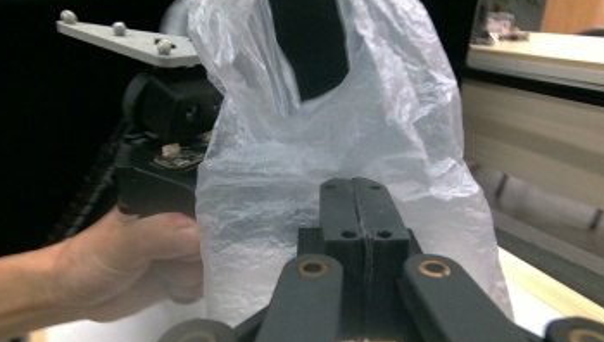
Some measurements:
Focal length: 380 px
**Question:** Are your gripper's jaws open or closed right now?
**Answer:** They look closed.

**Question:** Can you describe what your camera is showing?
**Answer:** A translucent plastic bag hangs in front of a black gripper, while a person's hand holds a black device on the left with a light-coloured plate and small grey balls on top.

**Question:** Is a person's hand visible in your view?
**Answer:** Yes, on the left.

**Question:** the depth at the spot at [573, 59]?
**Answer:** 127 cm

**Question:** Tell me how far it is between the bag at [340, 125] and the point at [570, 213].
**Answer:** 210 cm

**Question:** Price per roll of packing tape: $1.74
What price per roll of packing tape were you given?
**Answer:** $1.74

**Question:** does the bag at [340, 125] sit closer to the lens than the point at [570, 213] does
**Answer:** Yep

